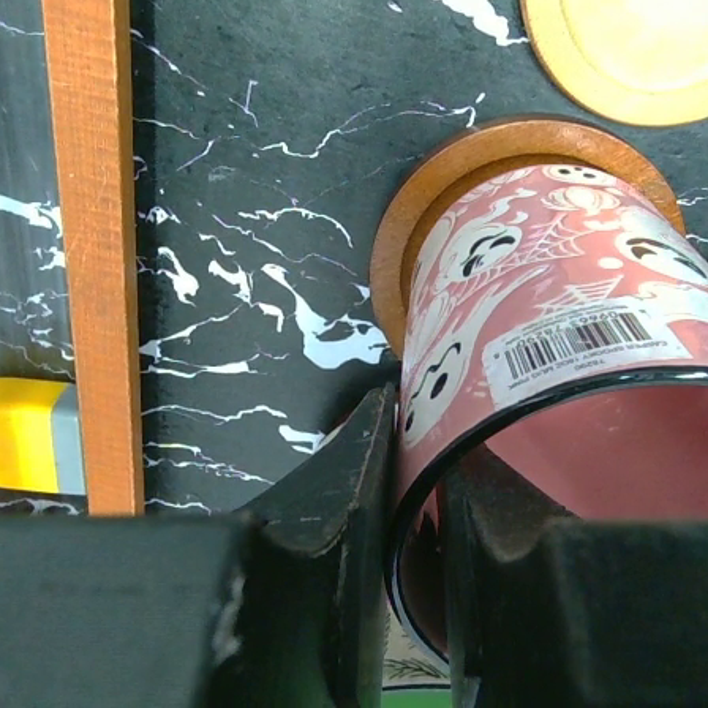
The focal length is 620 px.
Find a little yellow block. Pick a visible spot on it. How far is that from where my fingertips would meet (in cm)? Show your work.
Where the fingertips would meet: pixel (417, 412), depth ≈ 14.9 cm
Little yellow block: pixel (10, 435), depth ≈ 23.1 cm
Ahead = object depth - fingertip depth = 23.1 - 14.9 = 8.2 cm
Right of the fingertips ≈ -15.4 cm
Down from the fingertips ≈ 2.0 cm
Straight-line distance = sqrt(ahead^2 + right^2 + down^2) = sqrt(8.2^2 + (-15.4)^2 + 2.0^2) = 17.6 cm
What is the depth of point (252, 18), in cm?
18.3
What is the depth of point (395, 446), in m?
0.118
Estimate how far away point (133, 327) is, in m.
0.214
